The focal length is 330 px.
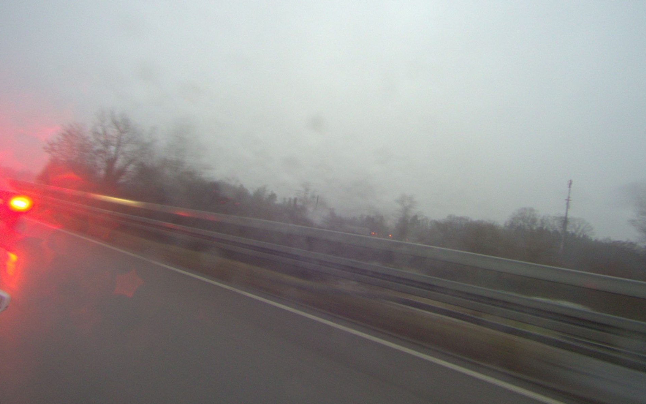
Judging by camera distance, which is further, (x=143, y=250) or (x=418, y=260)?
(x=143, y=250)

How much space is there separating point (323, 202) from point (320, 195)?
0.79ft

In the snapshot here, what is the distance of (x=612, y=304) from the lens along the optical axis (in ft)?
14.6

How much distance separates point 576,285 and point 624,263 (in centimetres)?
4421

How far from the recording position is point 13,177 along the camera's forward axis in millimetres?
7768

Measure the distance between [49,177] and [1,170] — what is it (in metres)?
6.55

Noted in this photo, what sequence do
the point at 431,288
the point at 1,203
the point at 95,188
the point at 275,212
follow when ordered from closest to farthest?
the point at 1,203 < the point at 275,212 < the point at 95,188 < the point at 431,288

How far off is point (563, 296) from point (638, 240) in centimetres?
5623

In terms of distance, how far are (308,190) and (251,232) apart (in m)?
2.47

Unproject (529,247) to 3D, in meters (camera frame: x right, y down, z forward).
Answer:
(17.88, 3.81, 28.84)

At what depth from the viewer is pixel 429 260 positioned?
4.94 meters

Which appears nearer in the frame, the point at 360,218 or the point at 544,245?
the point at 360,218

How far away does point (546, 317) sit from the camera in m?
45.2

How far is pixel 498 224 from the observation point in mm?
37693

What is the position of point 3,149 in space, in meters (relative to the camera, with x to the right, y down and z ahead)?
(-7.14, -1.13, 7.54)

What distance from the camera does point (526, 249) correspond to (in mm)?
27494

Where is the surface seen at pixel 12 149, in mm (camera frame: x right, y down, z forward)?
(-7026, -1145, 7648)

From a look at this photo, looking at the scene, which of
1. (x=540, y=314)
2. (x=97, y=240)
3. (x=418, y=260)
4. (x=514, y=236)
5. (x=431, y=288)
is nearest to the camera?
(x=418, y=260)

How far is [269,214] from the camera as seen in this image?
11.0 meters

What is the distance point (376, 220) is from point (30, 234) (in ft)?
32.7

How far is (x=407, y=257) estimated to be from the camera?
5186mm

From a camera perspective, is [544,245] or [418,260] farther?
[544,245]

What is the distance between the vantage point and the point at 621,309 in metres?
4.61
